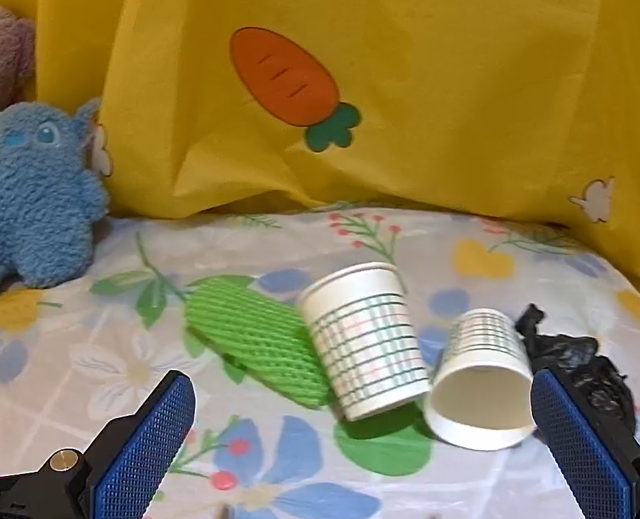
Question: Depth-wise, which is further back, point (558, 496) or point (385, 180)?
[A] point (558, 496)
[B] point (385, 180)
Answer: [B] point (385, 180)

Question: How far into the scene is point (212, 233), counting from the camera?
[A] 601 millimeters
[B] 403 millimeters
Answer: [B] 403 millimeters

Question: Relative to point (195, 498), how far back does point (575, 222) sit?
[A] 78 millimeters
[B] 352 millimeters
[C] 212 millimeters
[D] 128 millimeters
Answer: [C] 212 millimeters

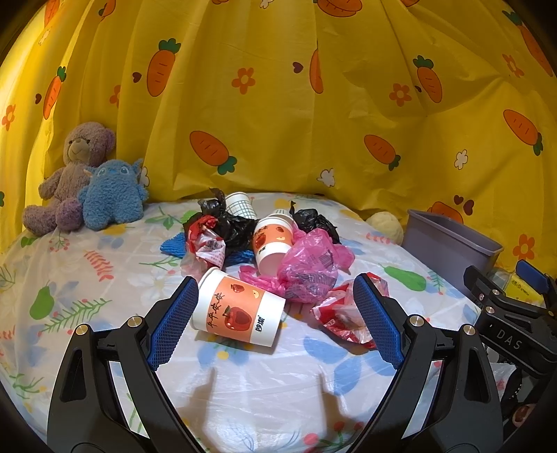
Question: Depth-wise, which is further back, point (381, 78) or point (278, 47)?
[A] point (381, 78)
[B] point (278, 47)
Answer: [A] point (381, 78)

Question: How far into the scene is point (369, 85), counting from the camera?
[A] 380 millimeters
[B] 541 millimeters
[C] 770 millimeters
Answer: [B] 541 millimeters

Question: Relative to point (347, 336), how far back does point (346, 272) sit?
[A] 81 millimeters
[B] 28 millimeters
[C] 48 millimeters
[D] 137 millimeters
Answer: [D] 137 millimeters

